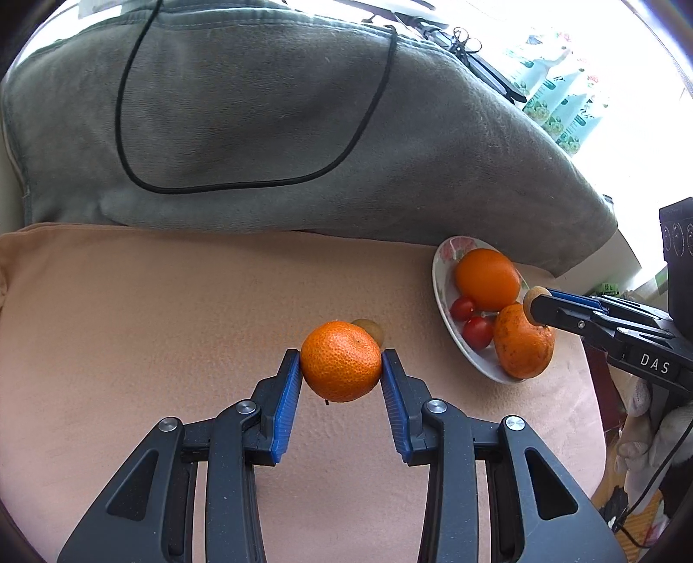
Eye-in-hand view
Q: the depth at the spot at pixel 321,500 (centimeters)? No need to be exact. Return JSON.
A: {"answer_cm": 14}
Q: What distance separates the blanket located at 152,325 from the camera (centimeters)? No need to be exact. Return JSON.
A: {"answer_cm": 16}
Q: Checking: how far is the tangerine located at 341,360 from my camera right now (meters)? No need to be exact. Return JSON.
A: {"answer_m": 0.10}
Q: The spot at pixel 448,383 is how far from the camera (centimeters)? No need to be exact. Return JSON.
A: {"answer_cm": 22}
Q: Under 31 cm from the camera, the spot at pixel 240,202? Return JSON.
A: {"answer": true}
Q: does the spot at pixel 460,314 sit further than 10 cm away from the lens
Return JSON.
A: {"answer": true}
